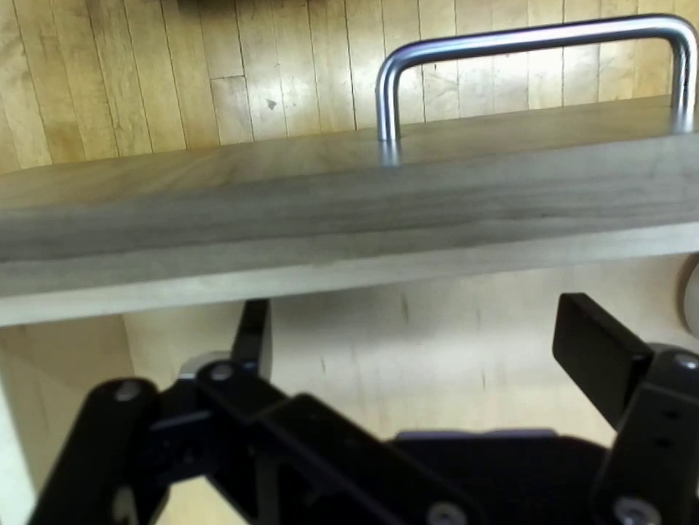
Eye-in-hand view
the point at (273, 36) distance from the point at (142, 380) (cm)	83.4
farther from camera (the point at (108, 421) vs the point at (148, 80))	point at (148, 80)
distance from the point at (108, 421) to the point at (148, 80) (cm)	86.7
